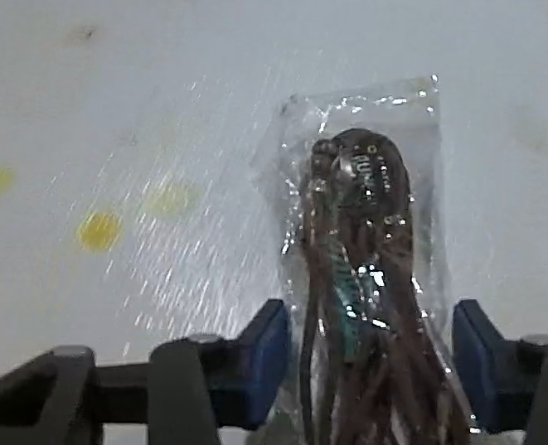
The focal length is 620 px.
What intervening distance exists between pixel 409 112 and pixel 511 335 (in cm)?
9.0

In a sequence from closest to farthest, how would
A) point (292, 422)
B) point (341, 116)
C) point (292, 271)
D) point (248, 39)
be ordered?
point (292, 422) < point (292, 271) < point (341, 116) < point (248, 39)

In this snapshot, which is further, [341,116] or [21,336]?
[341,116]

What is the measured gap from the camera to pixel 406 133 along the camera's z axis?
0.213 m

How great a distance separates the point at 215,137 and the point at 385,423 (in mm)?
126

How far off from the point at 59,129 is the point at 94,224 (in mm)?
48

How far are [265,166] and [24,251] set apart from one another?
0.298 ft

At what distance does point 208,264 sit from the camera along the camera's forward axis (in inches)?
7.73

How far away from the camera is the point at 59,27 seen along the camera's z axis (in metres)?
0.259

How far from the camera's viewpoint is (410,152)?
20.9 centimetres

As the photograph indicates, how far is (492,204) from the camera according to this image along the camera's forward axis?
0.198m

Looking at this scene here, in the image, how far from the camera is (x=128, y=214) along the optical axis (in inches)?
8.20

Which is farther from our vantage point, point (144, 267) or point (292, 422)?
point (144, 267)

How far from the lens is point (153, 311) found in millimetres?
190

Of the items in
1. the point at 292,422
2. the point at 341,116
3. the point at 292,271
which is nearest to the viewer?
the point at 292,422

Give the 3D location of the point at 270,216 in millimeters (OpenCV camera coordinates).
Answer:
(-1, -2, 203)

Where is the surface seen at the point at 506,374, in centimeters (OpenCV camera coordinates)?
(3.5, 2.4, 8.9)

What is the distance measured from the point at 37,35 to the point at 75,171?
8.4 cm

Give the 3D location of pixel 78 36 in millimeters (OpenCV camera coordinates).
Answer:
(-89, -80, 255)

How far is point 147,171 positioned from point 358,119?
0.256 feet

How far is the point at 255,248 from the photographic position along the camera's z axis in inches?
7.79

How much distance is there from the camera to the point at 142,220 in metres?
0.206

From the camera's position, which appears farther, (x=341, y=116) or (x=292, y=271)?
(x=341, y=116)
